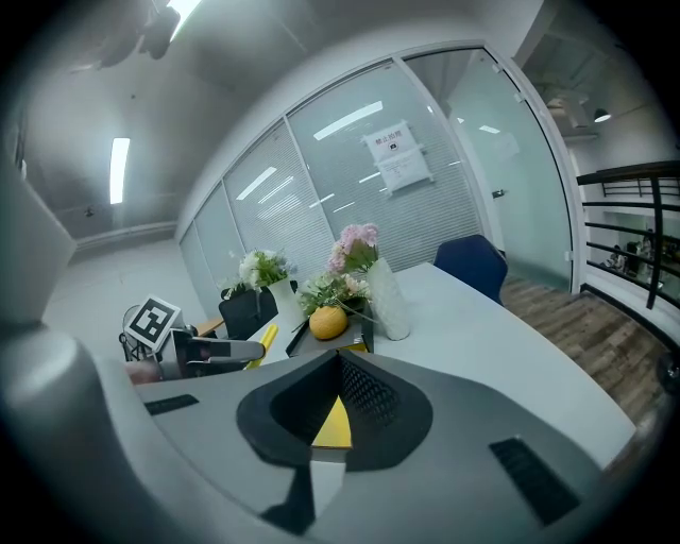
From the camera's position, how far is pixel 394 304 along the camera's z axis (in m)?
0.350

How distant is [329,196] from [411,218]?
0.652 metres

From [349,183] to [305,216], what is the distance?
46.1 centimetres

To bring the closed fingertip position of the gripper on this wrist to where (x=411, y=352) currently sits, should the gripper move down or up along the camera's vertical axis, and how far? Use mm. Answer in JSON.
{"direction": "down", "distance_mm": 125}

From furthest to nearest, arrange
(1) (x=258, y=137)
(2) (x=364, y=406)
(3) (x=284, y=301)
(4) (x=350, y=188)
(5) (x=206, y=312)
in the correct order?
(5) (x=206, y=312) > (1) (x=258, y=137) > (4) (x=350, y=188) > (3) (x=284, y=301) > (2) (x=364, y=406)

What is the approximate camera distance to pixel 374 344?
15.36 inches

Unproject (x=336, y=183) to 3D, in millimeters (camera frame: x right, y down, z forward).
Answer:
(-31, -694, 1171)

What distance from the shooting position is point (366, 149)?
1.018m

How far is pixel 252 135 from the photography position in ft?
4.394

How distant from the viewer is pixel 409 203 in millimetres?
1030

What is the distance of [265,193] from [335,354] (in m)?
1.755

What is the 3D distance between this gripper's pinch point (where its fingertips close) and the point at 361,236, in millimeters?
266

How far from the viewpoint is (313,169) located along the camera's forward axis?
3.935ft

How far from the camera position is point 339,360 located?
100mm

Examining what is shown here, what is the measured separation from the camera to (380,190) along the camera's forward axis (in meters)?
1.073

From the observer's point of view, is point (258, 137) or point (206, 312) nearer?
point (258, 137)

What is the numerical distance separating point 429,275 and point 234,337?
59.07 inches

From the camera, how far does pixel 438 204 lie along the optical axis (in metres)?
0.963

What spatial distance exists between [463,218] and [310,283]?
1.111 m

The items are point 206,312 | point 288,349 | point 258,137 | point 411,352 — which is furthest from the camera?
point 206,312

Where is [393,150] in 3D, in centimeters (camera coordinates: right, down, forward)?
(37.8, -85.9, 95.0)

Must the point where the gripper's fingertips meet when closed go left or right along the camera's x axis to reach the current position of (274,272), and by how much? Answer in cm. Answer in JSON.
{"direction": "left", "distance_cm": 18.8}

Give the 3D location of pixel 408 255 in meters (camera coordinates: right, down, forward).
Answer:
(0.502, -0.117, 1.126)

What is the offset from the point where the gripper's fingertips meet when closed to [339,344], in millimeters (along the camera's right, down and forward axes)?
(5, 113, 239)

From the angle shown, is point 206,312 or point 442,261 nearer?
point 442,261

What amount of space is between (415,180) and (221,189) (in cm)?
224.9
